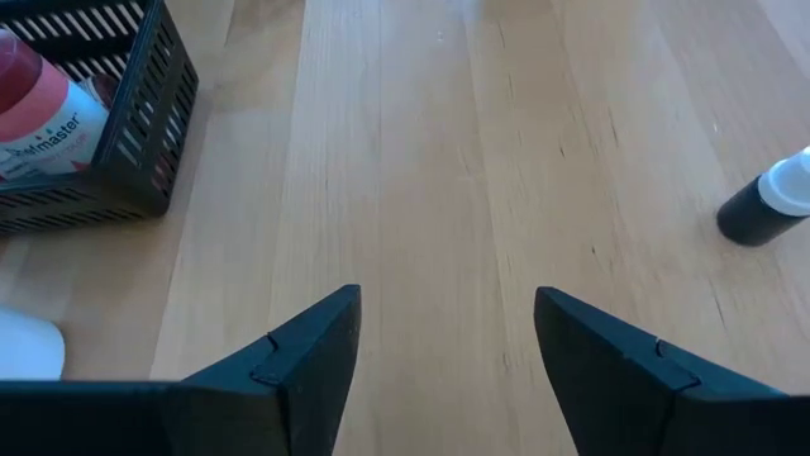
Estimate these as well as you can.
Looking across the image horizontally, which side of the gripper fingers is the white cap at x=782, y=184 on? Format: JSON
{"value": "right"}
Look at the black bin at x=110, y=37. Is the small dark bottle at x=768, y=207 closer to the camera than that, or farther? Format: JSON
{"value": "closer"}
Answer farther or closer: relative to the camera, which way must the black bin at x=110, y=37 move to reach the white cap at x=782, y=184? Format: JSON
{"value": "closer"}
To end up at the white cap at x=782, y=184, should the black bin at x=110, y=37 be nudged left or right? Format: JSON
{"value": "right"}
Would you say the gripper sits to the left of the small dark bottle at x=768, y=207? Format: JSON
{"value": true}
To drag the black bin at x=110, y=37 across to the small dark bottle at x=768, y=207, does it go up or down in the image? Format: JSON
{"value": "down"}
